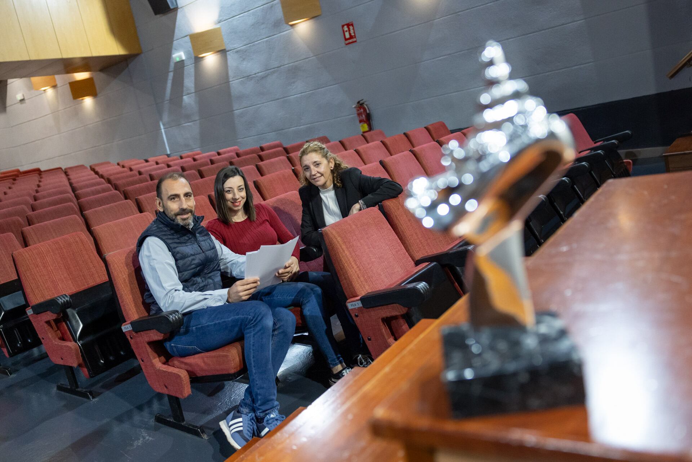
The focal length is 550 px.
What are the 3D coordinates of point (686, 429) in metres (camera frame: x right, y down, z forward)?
(0.21, 0.12, 0.34)

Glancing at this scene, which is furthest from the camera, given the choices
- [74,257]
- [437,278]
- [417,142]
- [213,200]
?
[417,142]

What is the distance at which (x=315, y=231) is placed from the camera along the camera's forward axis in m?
2.23

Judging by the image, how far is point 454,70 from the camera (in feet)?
17.8

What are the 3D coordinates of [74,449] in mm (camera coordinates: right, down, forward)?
(-811, 650, 1649)

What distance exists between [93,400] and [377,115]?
4.62 m

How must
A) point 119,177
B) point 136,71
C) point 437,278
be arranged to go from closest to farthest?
point 437,278 → point 119,177 → point 136,71

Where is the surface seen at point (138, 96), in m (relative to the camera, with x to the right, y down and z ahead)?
(-3.07, -1.98, 8.16)

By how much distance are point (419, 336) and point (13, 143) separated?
1159cm

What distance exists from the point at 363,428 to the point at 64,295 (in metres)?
1.55

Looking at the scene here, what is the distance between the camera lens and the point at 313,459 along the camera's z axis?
627 mm

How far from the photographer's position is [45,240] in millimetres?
2578

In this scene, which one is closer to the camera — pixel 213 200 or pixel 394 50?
pixel 213 200

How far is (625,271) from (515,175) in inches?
9.1

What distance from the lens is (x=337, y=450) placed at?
618 mm

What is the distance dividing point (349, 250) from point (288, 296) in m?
0.35

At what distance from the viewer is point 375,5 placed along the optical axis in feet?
18.6

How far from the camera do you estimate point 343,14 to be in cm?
593

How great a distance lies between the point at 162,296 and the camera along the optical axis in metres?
1.56

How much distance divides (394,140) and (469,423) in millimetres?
3829

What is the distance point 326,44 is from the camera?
20.3 ft

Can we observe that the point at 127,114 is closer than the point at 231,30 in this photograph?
No

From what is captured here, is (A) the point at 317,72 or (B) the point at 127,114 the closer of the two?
(A) the point at 317,72
